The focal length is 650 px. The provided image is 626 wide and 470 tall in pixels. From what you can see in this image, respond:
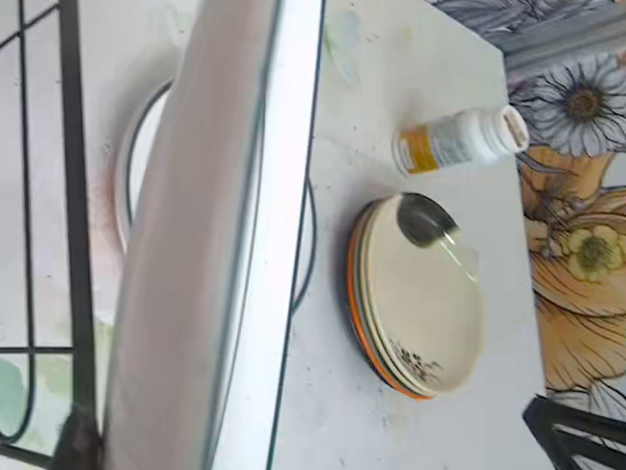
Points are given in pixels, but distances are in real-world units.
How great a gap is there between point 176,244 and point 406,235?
1.850ft

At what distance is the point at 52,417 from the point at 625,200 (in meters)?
0.705

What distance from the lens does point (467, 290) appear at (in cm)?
67.0

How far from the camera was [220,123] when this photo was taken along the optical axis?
7.4 cm

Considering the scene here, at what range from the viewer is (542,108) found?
3.088 feet

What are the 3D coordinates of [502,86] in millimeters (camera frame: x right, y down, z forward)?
(225, -180, 893)

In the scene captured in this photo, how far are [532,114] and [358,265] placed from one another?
483 millimetres

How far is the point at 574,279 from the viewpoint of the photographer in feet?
2.957

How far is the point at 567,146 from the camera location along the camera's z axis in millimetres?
918

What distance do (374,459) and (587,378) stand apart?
372 millimetres

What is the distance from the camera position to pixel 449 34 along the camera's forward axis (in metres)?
0.821

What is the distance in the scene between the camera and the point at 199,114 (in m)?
0.076

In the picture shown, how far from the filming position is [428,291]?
25.35 inches

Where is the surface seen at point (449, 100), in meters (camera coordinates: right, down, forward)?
(0.147, -0.146, 0.793)

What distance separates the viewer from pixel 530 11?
87.0 cm

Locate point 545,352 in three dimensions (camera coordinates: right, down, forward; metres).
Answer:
(0.251, 0.113, 0.913)

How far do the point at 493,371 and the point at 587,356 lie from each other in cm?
17.4
